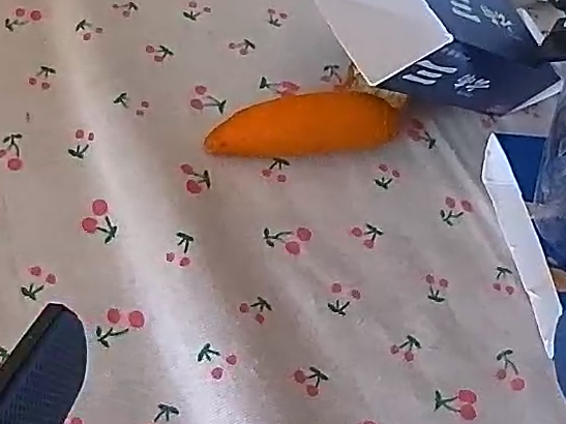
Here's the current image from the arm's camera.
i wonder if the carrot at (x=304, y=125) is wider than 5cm no
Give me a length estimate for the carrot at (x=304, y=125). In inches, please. It's about 3.2in long.
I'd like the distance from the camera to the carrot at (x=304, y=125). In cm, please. That's 24.8cm.
